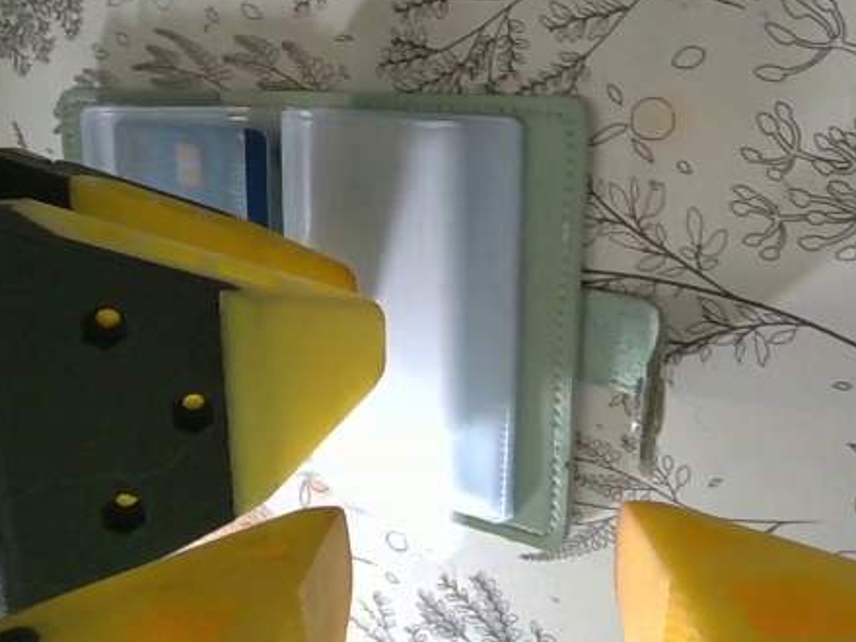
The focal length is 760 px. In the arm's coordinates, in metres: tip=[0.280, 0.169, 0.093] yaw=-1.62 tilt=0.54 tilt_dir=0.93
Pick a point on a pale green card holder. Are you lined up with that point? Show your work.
Pale green card holder: pixel (621, 349)
Going straight down, the gripper lands at: (646, 365)
Gap right in the image ≈ -0.005 m
Gap up in the image ≈ 0.003 m
Image right, in the arm's axes = (cos(yaw), sin(yaw)) = (cos(-1.62), sin(-1.62)) = (-0.049, -0.999)
Image up, in the arm's axes = (-sin(yaw), cos(yaw)) = (0.999, -0.049)
Move = gap right × image right + gap up × image up = -0.005 × (-0.049, -0.999) + 0.003 × (0.999, -0.049) = (0.003, 0.005) m
New position = tip + move = (0.280, 0.169) + (0.003, 0.005) = (0.283, 0.174) m
Length of the move = √(0.003² + 0.005²) = 0.006 m
Lined up (within 0.02 m)? 0.006 < 0.02, so yes
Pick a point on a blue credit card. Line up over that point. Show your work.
Blue credit card: pixel (216, 166)
Going straight down, the gripper lands at: (646, 365)
Gap right in the image ≈ -0.107 m
Gap up in the image ≈ 0.044 m
Image right, in the arm's axes = (cos(yaw), sin(yaw)) = (cos(-1.62), sin(-1.62)) = (-0.049, -0.999)
Image up, in the arm's axes = (-sin(yaw), cos(yaw)) = (0.999, -0.049)
Move = gap right × image right + gap up × image up = -0.107 × (-0.049, -0.999) + 0.044 × (0.999, -0.049) = (0.049, 0.105) m
New position = tip + move = (0.280, 0.169) + (0.049, 0.105) = (0.329, 0.274) m
Length of the move = √(0.049² + 0.105²) = 0.116 m
Lined up before moving (within 0.02 m)? 0.116 ≥ 0.02, so no
